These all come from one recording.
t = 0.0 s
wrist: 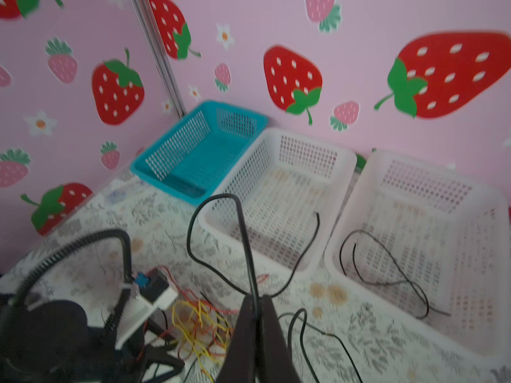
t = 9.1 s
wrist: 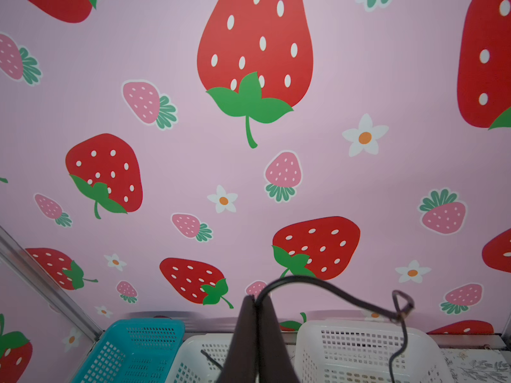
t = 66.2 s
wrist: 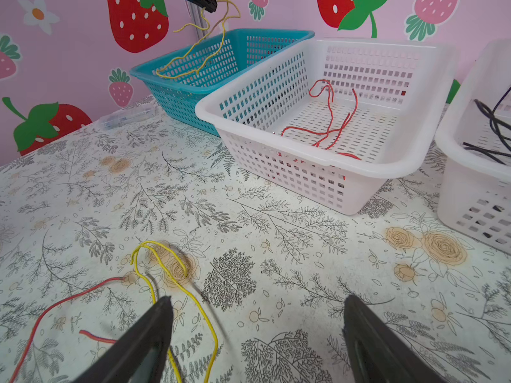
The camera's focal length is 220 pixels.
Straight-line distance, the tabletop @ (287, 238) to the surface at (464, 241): 19 centimeters.
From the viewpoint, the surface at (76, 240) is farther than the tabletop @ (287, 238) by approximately 4 centimeters.
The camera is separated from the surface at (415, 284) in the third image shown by 21 centimeters.
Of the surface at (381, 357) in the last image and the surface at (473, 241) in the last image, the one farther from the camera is the surface at (473, 241) in the last image.
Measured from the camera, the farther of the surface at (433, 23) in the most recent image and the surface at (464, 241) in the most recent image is the surface at (433, 23) in the most recent image.
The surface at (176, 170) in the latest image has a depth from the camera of 37 centimeters.
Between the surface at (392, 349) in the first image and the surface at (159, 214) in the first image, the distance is 60 centimeters.
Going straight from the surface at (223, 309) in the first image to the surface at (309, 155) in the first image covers 42 centimeters.
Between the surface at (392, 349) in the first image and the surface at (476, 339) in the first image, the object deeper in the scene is the surface at (392, 349) in the first image.
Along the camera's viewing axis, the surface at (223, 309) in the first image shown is 45 centimeters out.
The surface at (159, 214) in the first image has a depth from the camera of 61 centimeters.
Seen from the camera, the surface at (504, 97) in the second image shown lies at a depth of 27 centimeters.
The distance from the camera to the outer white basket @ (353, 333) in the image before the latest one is 47 centimeters.
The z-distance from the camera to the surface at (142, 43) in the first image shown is 70 centimeters.
